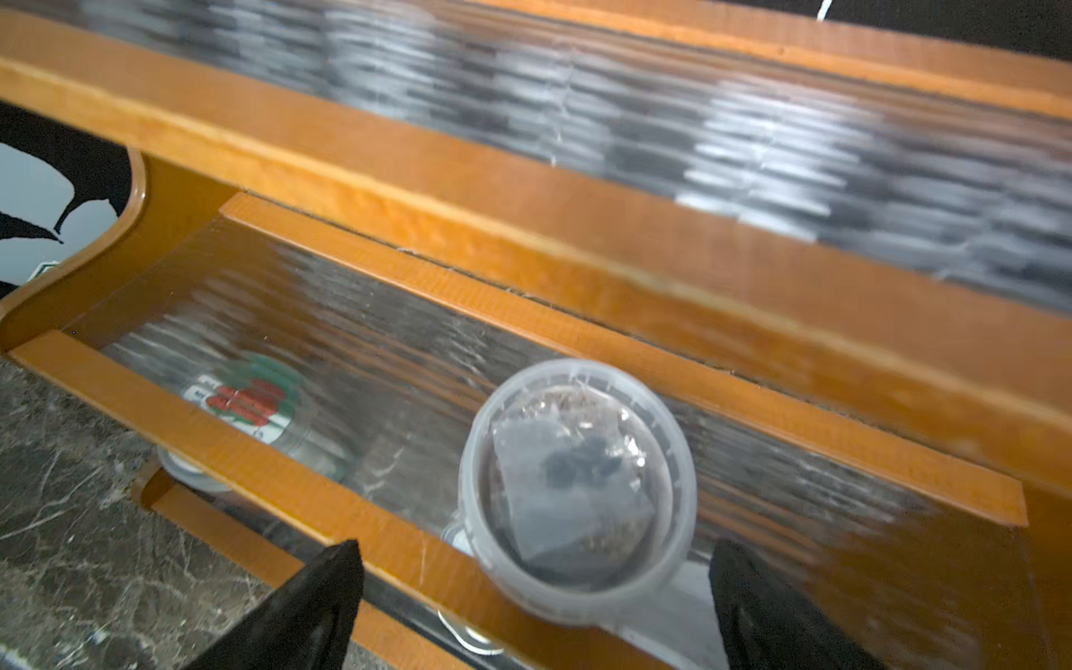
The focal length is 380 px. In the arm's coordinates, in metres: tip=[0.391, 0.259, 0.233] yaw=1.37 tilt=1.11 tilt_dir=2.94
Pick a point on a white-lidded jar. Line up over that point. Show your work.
White-lidded jar: at (578, 473)
Spot straight below the gripper: (533, 560)
Gap right in the image ≈ 0.013 m
Gap up in the image ≈ 0.022 m
Image right, in the arm's axes = (cos(yaw), sin(yaw)) = (cos(1.37), sin(1.37)) = (0.199, 0.980)
Image up, in the arm's axes = (-sin(yaw), cos(yaw)) = (-0.980, 0.199)
Move = gap right · image right + gap up · image up = 0.013 · (0.199, 0.980) + 0.022 · (-0.980, 0.199) = (-0.019, 0.017) m
Goal = tip + move = (0.391, 0.259) + (-0.019, 0.017) = (0.372, 0.276) m
Length of the move = √((-0.019)² + 0.017²) = 0.025 m
Lined up to begin with (within 0.02 m)? 0.025 ≥ 0.02, so no
